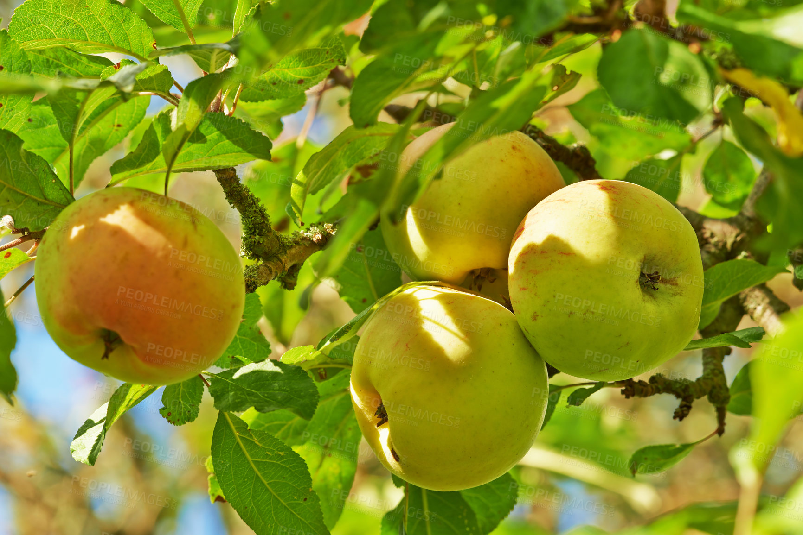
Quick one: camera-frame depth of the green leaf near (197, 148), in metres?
~0.331 m
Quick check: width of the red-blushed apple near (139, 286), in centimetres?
~7.1 cm
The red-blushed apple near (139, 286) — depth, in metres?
~0.287 m
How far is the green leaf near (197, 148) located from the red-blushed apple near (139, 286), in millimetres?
~67 mm
